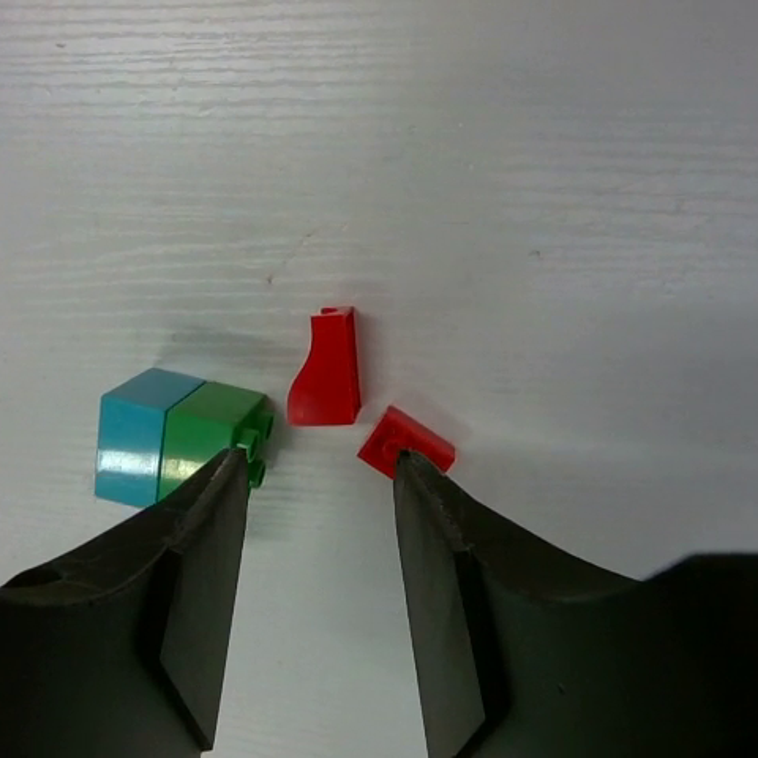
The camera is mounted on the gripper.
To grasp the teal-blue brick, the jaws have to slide left.
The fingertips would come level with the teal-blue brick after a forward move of 0.8 in.
